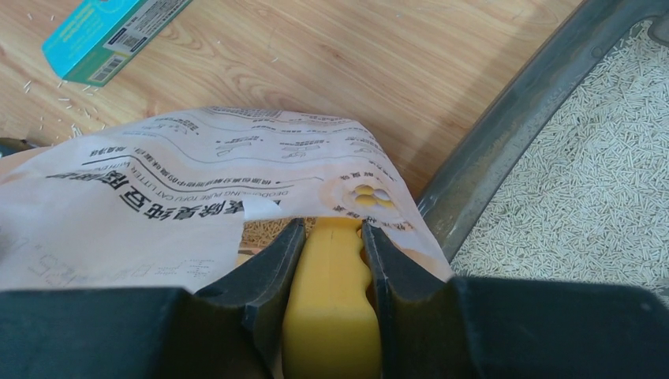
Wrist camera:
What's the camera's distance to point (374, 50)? 32.1 centimeters
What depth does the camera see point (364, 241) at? 11.9 centimeters
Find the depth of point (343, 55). 32.7 centimeters
